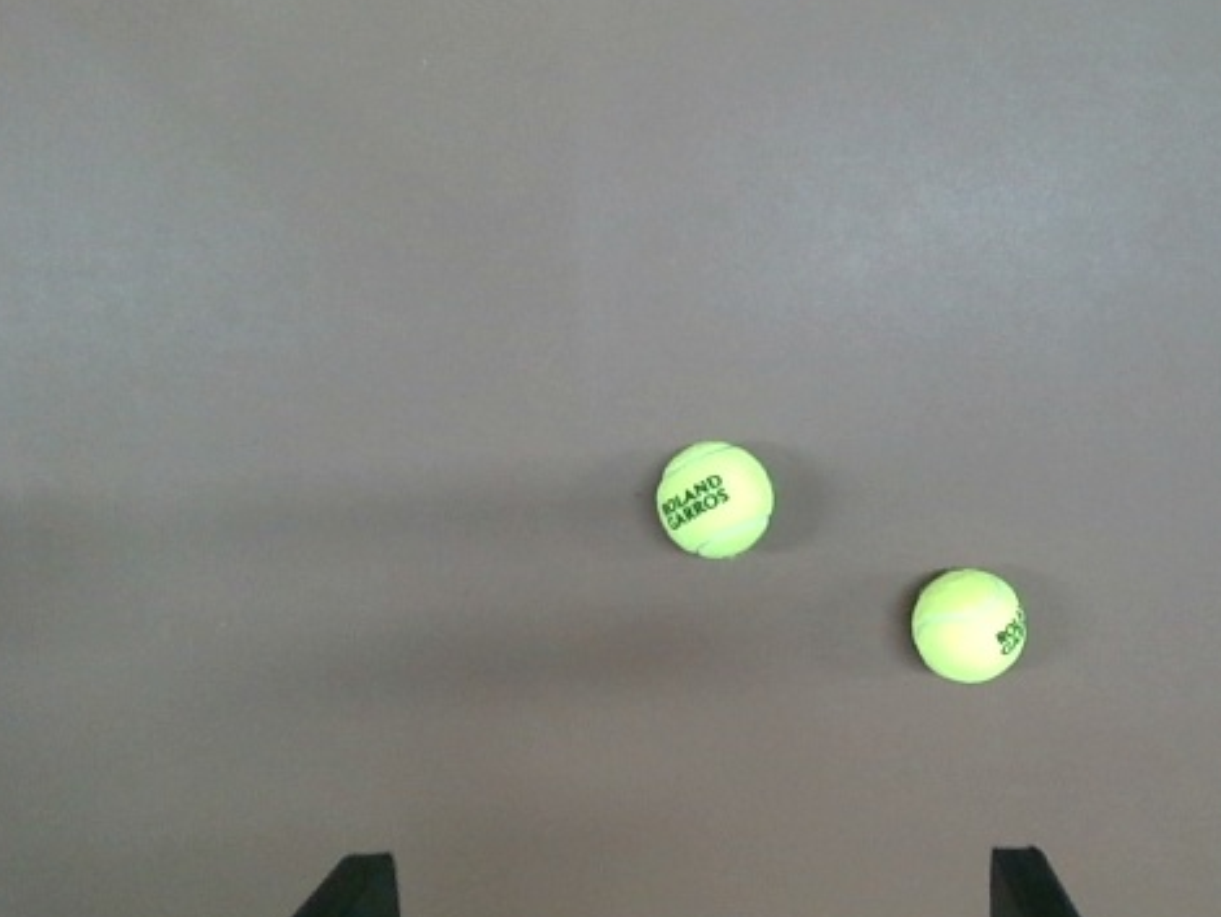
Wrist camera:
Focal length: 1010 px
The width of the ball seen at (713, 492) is 7 cm.
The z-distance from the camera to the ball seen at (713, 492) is 59 cm.
